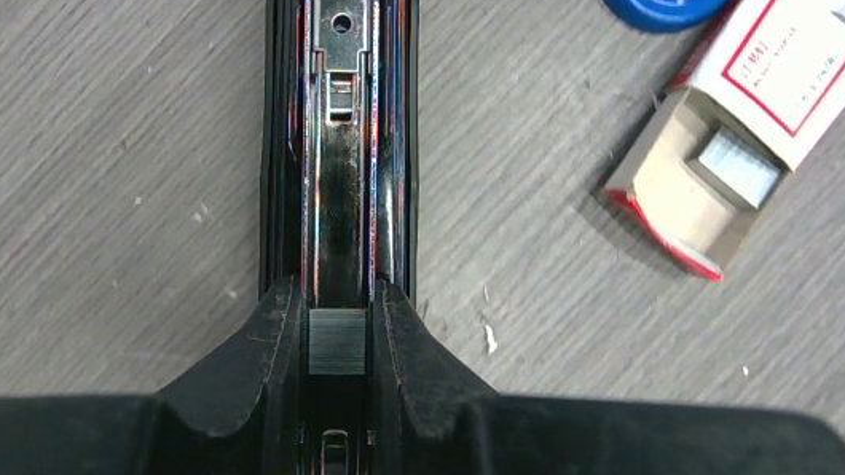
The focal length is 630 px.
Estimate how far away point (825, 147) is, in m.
0.17
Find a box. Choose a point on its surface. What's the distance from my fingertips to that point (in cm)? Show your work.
Where the fingertips would meet: pixel (331, 293), depth ~ 14.9 cm
Box: pixel (764, 85), depth ~ 15.6 cm
Ahead = object depth - fingertip depth = 15.6 - 14.9 = 0.7 cm
Right of the fingertips ~ 10.9 cm
Down from the fingertips ~ -5.2 cm
Straight-line distance = sqrt(ahead**2 + right**2 + down**2) = sqrt(0.7**2 + 10.9**2 + (-5.2)**2) = 12.1 cm
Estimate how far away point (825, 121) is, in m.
0.16
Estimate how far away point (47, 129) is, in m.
0.17
